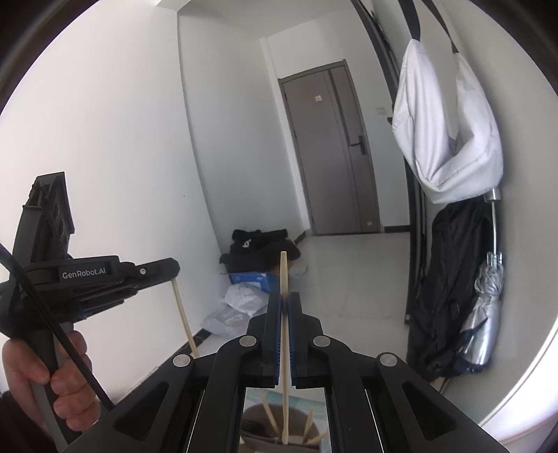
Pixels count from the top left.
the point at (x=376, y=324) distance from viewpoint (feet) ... 3.3
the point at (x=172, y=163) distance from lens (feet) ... 3.4
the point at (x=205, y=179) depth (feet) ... 4.2
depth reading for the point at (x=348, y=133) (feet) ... 6.6
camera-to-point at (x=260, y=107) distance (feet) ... 6.1
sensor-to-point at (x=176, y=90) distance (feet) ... 3.2
